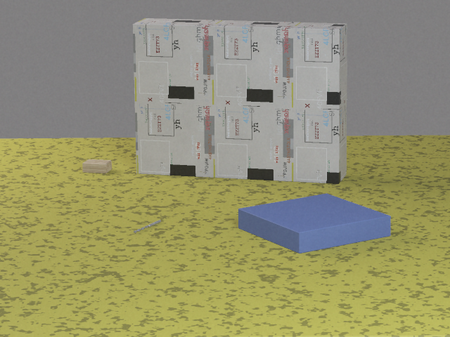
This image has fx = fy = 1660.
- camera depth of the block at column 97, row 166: 7.3 feet.
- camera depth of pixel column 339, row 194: 6.9 feet.
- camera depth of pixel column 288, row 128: 7.1 feet.
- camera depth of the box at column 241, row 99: 7.1 feet.
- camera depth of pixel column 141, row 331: 5.2 feet.
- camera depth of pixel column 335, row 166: 7.1 feet.
